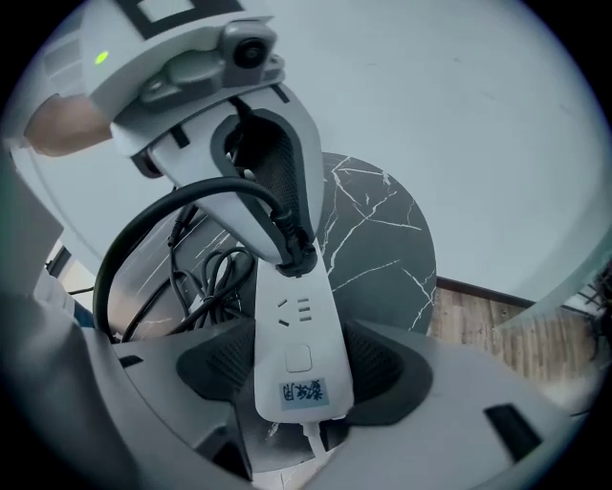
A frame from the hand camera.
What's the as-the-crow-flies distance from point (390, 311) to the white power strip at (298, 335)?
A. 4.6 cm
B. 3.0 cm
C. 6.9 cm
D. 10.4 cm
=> C
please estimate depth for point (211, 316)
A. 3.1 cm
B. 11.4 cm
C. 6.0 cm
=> B
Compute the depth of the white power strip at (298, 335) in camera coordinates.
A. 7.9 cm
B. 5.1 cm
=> A
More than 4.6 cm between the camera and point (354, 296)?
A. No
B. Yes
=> B
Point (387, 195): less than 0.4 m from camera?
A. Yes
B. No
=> A
